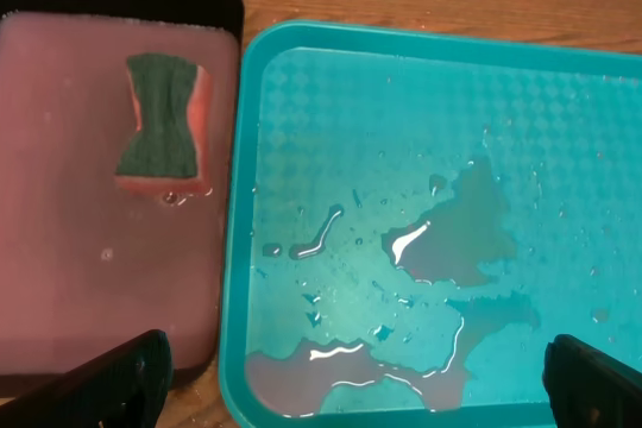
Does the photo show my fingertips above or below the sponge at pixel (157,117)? below
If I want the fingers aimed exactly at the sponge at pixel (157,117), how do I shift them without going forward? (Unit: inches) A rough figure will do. 5 left, 1 up
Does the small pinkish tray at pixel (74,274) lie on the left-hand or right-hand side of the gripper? left
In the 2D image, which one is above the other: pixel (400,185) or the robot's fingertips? pixel (400,185)
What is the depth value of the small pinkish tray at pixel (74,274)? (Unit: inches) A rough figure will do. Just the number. 9
